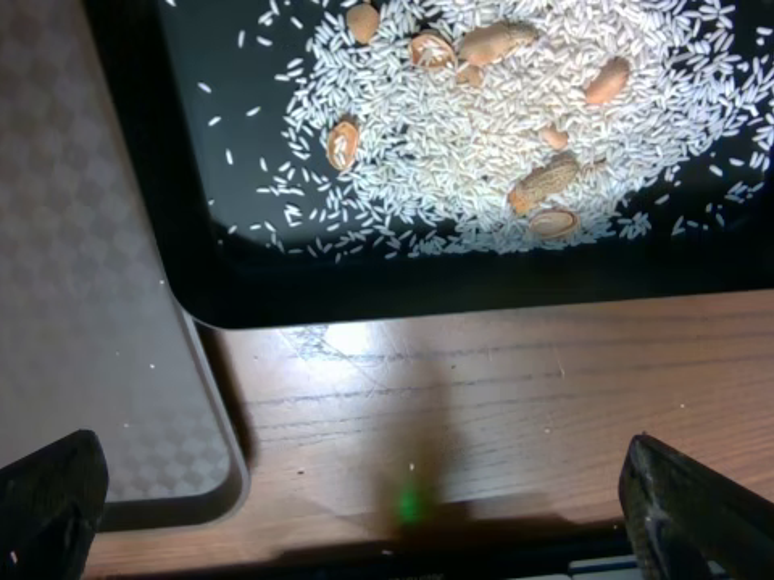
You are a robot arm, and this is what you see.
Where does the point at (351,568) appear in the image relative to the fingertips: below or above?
below

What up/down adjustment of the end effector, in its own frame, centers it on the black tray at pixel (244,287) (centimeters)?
3.4 down

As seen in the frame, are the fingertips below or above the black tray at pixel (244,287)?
below

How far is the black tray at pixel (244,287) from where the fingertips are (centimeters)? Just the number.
17.0

